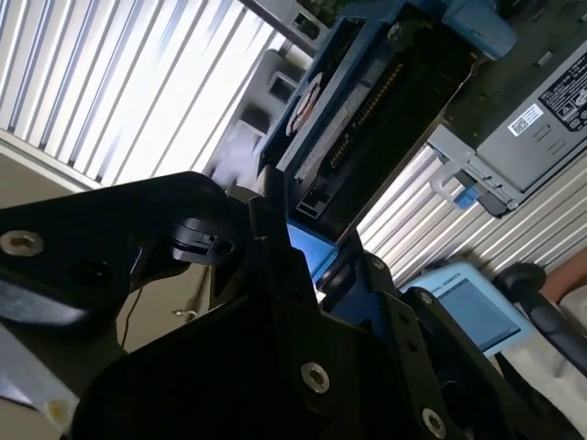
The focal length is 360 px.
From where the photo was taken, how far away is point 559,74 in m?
0.276

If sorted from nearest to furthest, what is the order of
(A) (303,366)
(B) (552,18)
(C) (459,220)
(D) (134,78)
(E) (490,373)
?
1. (A) (303,366)
2. (E) (490,373)
3. (B) (552,18)
4. (D) (134,78)
5. (C) (459,220)

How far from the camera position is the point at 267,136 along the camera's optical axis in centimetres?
44.4

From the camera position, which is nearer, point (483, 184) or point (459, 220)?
point (483, 184)

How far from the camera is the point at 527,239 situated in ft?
1.805

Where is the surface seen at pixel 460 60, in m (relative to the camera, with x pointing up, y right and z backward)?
(0.051, 0.054, -0.116)

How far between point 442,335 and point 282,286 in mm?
53

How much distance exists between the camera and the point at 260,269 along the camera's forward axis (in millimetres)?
87

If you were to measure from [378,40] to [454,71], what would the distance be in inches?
1.11

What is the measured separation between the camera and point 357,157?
0.425 ft

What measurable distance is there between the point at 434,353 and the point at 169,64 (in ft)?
1.444

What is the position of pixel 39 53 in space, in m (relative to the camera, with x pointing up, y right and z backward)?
(0.198, -0.303, -0.430)

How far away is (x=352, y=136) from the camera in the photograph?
0.128 meters

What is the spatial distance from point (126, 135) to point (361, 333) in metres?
0.476

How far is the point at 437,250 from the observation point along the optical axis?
0.564 meters

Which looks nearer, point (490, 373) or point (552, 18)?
point (490, 373)

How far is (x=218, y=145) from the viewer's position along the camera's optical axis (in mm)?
478

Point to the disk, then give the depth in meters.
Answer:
[367, 109], 0.125 meters
